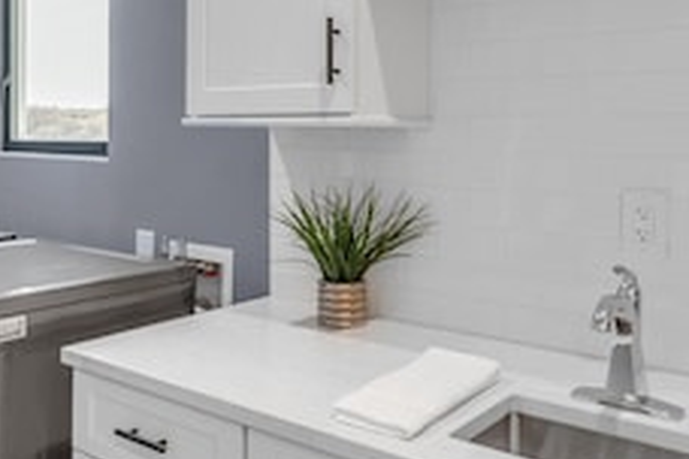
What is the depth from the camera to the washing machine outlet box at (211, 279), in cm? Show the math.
Edge pixels: (207, 244), (207, 310)
Actual size across the line of sight: about 17.7 cm
Apparent size = 310 - 244 = 66 px
Focal length: about 830 px
Distance from the camera = focal length * actual size / apparent size = 830 * 17.7 / 66 = 222.6 cm
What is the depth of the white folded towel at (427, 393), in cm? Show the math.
Edge pixels: (334, 407), (499, 365)
Actual size across the line of sight: about 26.5 cm
Apparent size = sqrt((499 - 334)^2 + (407 - 365)^2) = 170 px
Distance from the camera = focal length * actual size / apparent size = 830 * 26.5 / 170 = 129.4 cm
